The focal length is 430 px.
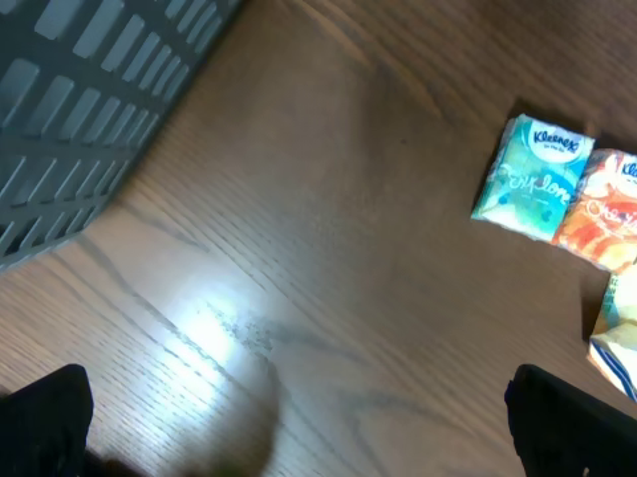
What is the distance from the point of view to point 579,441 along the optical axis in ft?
0.245

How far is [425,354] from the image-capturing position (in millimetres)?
337

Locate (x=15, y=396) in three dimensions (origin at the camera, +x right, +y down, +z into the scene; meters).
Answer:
(-0.054, 0.028, 0.073)

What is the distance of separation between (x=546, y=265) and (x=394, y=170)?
5.29 inches

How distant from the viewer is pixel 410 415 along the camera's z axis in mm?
343

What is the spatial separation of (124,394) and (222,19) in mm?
293

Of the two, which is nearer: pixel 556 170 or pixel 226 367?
pixel 556 170

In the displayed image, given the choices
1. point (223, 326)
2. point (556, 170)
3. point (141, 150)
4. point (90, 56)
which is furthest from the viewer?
point (223, 326)

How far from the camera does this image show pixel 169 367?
1.096 feet

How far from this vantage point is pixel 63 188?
8.87 inches

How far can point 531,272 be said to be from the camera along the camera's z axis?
1.084 ft

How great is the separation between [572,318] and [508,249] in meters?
0.073

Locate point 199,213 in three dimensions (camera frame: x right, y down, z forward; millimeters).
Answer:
(-90, -19, 321)

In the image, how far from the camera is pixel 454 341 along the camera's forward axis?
0.336 meters

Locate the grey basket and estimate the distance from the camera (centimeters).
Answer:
(0,119), 14.5 centimeters

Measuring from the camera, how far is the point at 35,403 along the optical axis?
0.242 ft

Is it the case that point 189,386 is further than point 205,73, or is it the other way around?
point 189,386

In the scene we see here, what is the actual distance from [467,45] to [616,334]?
0.724 ft
